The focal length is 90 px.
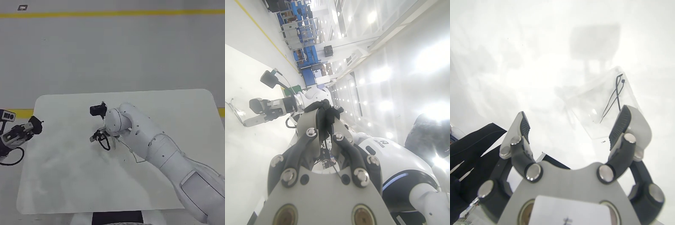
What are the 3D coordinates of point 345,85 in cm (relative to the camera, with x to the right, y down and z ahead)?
(46.5, -182.7, 654.8)

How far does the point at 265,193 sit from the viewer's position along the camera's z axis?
350mm

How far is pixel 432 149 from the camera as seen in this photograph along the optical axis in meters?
0.475

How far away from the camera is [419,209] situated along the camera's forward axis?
12.77 inches

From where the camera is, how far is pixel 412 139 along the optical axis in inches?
20.71

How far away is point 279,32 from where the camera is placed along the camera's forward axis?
348.6cm

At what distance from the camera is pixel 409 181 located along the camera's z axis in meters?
0.359

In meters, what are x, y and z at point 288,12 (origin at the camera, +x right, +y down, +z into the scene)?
(-2.091, -4.200, 3.754)

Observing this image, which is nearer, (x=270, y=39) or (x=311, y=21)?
(x=270, y=39)

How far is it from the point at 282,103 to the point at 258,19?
322.9 centimetres

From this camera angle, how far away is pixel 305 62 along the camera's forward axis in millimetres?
4857

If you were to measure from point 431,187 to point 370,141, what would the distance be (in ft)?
0.775

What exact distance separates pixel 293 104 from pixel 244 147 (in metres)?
0.241

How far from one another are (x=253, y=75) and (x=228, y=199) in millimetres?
520

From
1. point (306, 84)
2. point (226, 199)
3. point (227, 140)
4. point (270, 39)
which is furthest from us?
point (306, 84)

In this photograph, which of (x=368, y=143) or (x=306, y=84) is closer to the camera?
(x=368, y=143)

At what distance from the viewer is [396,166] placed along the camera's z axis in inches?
15.26

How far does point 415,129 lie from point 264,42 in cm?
317.2

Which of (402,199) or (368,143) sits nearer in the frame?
(402,199)

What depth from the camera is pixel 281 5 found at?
2770 millimetres

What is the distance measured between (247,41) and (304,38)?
344.2cm

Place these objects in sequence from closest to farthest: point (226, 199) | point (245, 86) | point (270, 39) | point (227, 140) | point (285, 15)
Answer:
point (226, 199) < point (227, 140) < point (245, 86) < point (270, 39) < point (285, 15)

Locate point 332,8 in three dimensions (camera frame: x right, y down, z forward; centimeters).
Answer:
(-29.7, -506.1, 460.1)
